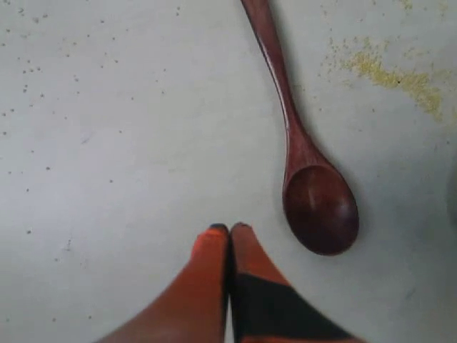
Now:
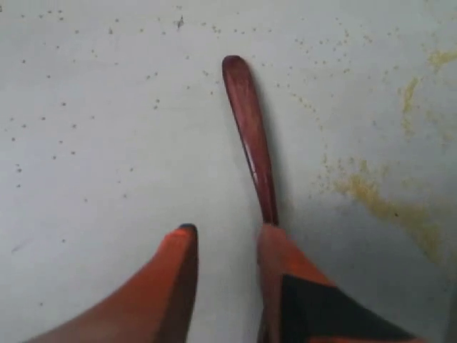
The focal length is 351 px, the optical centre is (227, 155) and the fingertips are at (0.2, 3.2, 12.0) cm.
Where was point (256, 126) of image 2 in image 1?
[265, 16]
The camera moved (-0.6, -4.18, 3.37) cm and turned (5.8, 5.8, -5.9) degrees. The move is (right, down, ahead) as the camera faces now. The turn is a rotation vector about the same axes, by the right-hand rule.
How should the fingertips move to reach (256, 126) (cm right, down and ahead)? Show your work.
In image 1: (265, 16)
Lens distortion: small
Without the rotation = (265, 16) rotated by (-5.8, -5.8, 5.9) degrees = (240, 59)
Parallax in y = 59 - 126 = -67 px
Pixels from centre = 59 - 155 = -96 px
Depth = (focal length · move down - pixels from centre · move ahead) / parallax = (351 · (-4.18) - (-96) · 3.37) / (-67) = (-1467.18 - (-323.52)) / (-67) = -1143.66 / (-67) = 17.1 cm
Right of the camera = (x - centre x) · depth / focal length = (256 - 227) · 17.1 / 351 = 1.4 cm
Down from the camera = (y - centre y) · depth / focal length = (126 - 155) · 17.1 / 351 = -1.4 cm
From the fingertips = (right, down, depth) - fingertips = (1.4, -1.4, 17.1) - (0.2, 3.2, 12.0) = (1.2, -4.6, 5.1) cm
Would the fingertips close on that exact spot? no
